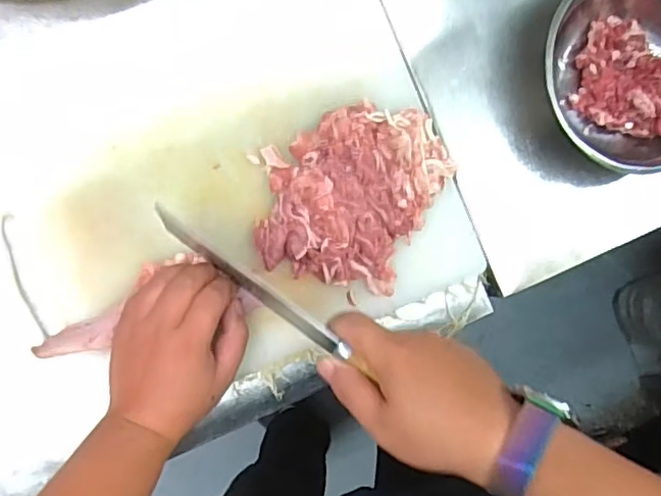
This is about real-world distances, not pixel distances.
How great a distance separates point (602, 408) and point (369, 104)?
1214mm

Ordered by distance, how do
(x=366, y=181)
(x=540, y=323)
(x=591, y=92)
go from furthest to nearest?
(x=540, y=323) → (x=591, y=92) → (x=366, y=181)

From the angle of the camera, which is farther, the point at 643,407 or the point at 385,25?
the point at 643,407

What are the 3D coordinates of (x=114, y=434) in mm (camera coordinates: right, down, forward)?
(-155, 133, 426)

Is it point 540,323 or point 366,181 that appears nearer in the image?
point 366,181

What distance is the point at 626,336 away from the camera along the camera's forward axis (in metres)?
1.373

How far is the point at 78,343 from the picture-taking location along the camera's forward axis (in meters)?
0.472

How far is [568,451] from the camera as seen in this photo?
338mm

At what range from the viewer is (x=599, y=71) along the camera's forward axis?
534mm

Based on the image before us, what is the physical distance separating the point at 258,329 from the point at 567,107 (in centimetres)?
34.6

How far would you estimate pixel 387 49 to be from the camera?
1.735 feet

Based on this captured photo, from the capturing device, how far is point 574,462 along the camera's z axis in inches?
13.10

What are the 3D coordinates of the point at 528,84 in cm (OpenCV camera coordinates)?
(18.1, -14.9, 54.3)

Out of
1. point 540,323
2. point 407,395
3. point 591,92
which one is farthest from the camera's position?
point 540,323

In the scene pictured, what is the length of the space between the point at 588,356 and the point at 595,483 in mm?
1175

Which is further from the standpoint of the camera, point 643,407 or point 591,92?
point 643,407

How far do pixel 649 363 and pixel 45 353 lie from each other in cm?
132.1

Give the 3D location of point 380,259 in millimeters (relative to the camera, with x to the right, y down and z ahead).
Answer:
(44, 10, 513)

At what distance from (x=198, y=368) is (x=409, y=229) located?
0.208 m

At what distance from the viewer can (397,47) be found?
52.9 cm

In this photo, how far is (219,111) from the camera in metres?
0.513

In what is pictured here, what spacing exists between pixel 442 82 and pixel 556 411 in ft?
1.004

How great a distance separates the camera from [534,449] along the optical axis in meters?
0.340
